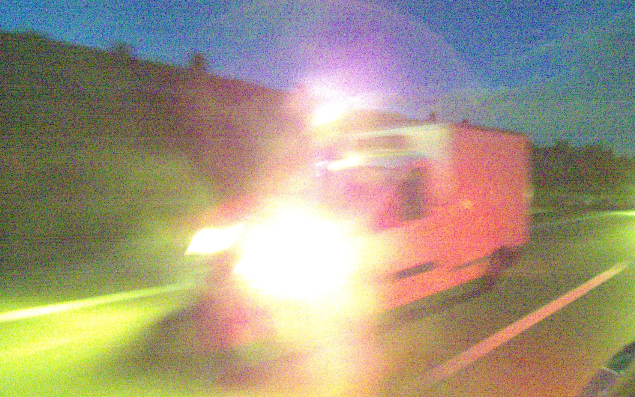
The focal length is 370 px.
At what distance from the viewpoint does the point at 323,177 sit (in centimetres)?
554

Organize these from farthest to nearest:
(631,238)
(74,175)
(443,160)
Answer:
(74,175) → (631,238) → (443,160)

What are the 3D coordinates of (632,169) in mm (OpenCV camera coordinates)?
(65574, -5909, 78008)

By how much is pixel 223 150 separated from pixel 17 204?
29.6 feet

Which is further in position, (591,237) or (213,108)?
(213,108)

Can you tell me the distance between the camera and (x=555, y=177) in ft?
146

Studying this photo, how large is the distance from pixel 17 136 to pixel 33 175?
2666mm

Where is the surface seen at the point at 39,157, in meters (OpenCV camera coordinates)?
(-9.26, -1.32, 12.26)

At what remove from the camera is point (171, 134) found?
17447 mm

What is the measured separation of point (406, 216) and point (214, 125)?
17675 mm

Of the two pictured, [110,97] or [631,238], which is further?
[110,97]

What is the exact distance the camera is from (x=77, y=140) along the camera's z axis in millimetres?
14595

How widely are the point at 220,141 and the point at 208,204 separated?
545 centimetres

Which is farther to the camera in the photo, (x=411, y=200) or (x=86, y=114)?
(x=86, y=114)

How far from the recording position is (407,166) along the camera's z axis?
14.7 ft

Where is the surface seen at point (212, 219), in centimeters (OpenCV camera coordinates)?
(-380, 72, 1343)

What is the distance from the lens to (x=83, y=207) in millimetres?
11875

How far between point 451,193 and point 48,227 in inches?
427

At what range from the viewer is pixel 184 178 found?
1523cm

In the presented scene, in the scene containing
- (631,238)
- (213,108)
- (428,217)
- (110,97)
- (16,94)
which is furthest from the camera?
(213,108)

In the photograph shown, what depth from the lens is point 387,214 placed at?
3.89 meters

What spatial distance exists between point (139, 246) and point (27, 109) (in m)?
9.94

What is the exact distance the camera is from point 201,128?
19.0m
